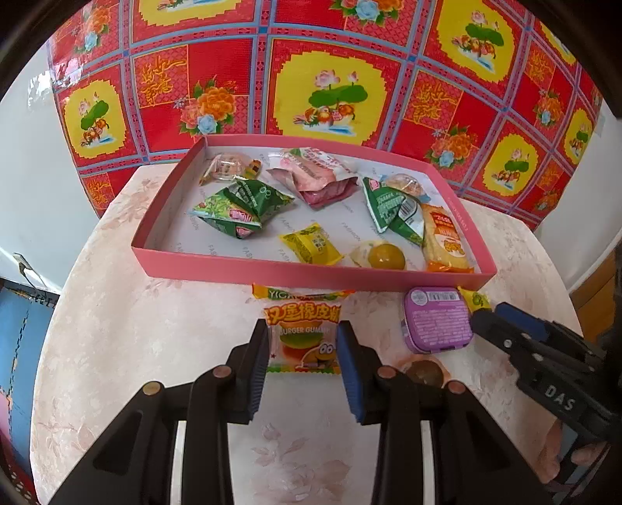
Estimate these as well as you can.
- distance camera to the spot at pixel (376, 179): 257mm
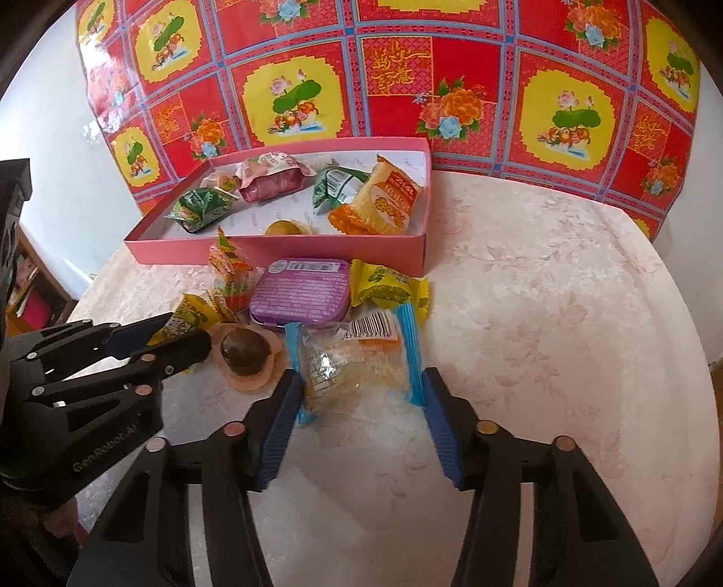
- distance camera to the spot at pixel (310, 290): 145mm
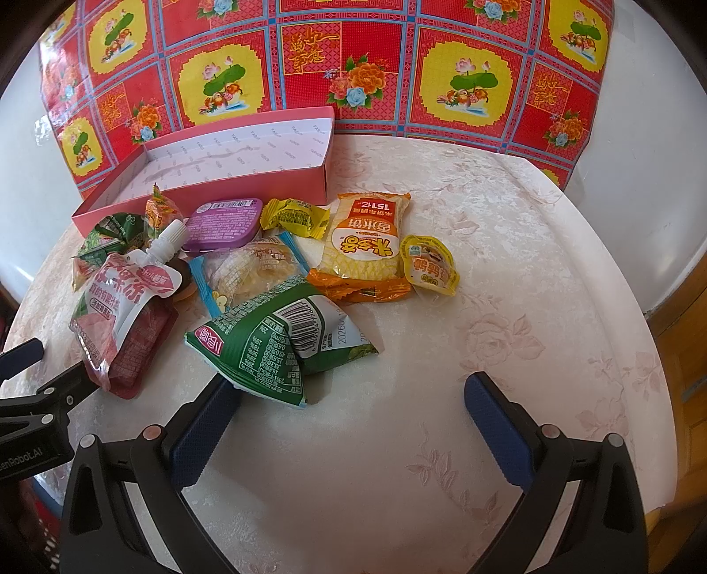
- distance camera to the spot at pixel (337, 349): 105mm
